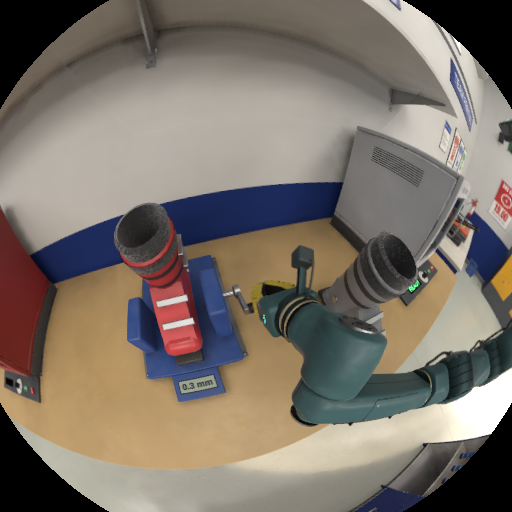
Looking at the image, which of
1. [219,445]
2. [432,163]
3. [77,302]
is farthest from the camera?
[77,302]

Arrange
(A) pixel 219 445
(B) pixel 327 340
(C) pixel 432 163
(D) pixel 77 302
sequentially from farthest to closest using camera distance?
(D) pixel 77 302 > (C) pixel 432 163 > (A) pixel 219 445 > (B) pixel 327 340

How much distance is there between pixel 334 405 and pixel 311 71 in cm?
82.1

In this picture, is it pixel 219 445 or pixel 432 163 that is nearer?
pixel 219 445

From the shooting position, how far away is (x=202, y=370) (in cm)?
35.4

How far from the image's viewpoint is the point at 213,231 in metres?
0.712

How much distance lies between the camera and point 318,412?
0.372 feet

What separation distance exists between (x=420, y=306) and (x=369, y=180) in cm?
56.0

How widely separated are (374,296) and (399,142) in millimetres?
520

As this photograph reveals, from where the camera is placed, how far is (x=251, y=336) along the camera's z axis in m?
0.446

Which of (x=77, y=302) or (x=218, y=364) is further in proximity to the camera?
(x=77, y=302)

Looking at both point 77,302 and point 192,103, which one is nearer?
point 192,103

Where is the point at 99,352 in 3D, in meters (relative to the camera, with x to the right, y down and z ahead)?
(-0.485, 0.299, 0.340)

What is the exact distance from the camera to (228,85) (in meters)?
0.346

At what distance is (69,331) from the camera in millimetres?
349

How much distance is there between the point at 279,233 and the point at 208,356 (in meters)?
0.558

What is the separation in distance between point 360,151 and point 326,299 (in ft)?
1.920

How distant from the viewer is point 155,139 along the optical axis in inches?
15.30

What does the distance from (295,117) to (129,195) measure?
0.630 m

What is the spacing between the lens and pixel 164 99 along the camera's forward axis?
31.3 cm

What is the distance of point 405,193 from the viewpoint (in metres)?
0.421

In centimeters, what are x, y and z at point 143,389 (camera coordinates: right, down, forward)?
(-29.2, 34.7, 30.3)

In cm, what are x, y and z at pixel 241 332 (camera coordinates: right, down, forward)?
(-3.9, 20.8, 45.3)
